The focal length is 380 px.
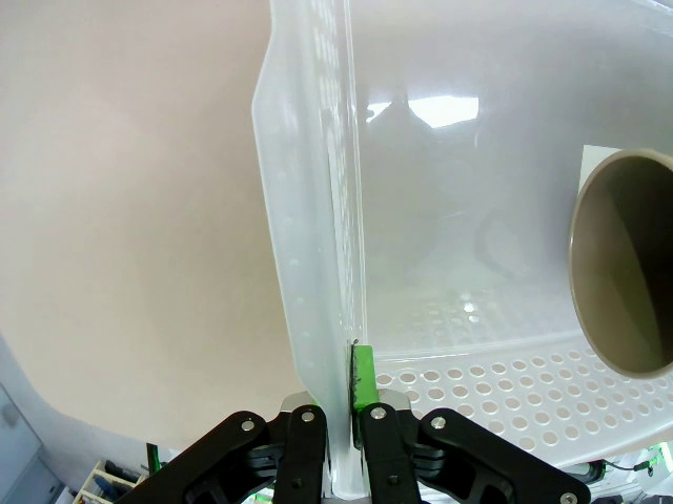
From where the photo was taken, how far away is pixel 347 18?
14.9cm

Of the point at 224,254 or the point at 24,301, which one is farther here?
the point at 24,301

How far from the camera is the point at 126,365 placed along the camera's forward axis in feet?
0.940

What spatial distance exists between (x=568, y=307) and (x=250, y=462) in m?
0.198

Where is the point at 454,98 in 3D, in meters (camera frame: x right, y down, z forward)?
(0.054, -0.073, 0.159)

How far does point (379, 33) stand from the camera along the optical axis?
0.494 ft

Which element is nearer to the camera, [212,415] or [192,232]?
[192,232]

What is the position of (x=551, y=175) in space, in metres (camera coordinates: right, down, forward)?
(0.108, -0.041, 0.168)

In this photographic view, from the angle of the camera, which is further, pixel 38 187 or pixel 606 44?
pixel 38 187

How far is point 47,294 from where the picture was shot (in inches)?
10.47

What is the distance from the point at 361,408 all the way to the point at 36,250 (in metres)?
0.295

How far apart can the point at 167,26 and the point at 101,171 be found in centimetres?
10.0

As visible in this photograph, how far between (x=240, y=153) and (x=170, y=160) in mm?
43

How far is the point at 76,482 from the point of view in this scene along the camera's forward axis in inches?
121.96

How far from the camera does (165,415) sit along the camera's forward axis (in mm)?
310

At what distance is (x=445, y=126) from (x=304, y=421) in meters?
0.140

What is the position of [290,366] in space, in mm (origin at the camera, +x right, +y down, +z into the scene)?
(-31, 75, 252)

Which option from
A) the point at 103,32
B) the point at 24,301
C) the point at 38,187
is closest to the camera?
the point at 103,32

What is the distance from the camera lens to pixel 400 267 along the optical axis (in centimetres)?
20.3

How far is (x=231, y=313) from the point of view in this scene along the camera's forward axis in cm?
23.7

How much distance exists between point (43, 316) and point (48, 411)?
3149 mm

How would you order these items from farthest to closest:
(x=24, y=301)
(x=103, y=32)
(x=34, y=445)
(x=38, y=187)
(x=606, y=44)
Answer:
1. (x=34, y=445)
2. (x=24, y=301)
3. (x=38, y=187)
4. (x=103, y=32)
5. (x=606, y=44)

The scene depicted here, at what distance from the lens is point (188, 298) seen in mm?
238
